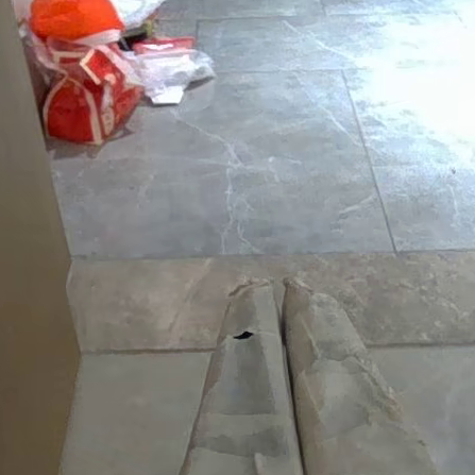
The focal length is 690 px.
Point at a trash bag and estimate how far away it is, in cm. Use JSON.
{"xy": [72, 15], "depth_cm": 145.7}
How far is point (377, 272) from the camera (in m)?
1.26
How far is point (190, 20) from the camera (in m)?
2.18
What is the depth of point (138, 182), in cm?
150.9
